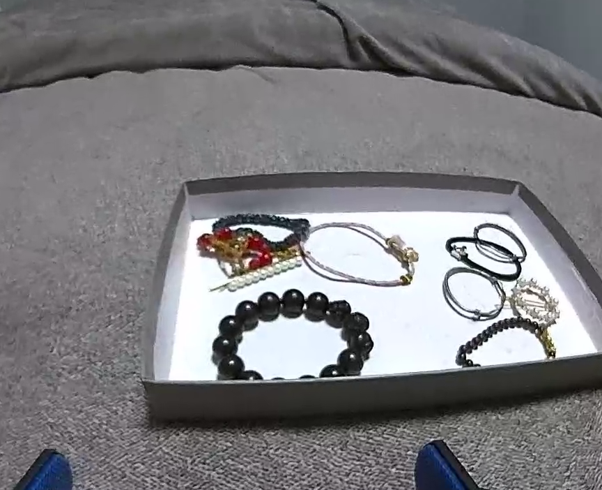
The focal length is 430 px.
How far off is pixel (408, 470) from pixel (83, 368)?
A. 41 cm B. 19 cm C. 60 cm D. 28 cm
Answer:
B
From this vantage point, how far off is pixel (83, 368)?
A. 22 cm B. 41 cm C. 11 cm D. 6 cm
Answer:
A
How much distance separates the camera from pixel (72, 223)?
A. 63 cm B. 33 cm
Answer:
B
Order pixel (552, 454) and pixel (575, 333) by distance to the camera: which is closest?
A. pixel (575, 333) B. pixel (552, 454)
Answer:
B
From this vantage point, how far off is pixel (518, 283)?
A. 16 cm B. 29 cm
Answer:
B
